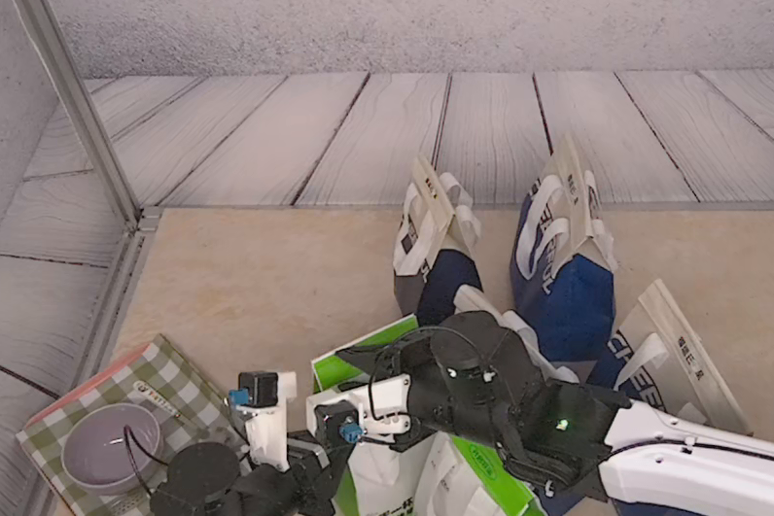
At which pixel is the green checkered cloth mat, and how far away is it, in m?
(152, 377), 1.023 m
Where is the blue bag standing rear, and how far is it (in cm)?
(566, 262), 93.8 cm
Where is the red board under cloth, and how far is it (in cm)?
(153, 342), 105.3 cm
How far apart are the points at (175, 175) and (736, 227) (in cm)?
93.3
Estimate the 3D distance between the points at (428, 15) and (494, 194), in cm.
34.3
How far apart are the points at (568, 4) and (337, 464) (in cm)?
67.5
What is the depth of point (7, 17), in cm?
94.2
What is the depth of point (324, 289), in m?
1.13
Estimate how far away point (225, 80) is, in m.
1.09
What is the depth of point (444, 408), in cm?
62.9
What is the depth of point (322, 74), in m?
1.08
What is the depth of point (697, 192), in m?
1.26
